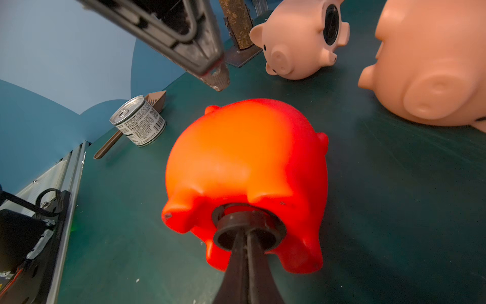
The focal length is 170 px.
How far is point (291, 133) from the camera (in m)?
0.093
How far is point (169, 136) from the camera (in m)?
0.332
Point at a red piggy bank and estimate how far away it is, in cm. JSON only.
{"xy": [247, 157], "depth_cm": 8.3}
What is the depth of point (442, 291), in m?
0.098
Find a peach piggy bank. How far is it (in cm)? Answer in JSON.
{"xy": [302, 32], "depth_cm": 21.8}
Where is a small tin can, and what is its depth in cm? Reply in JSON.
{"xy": [137, 119], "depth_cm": 31.8}
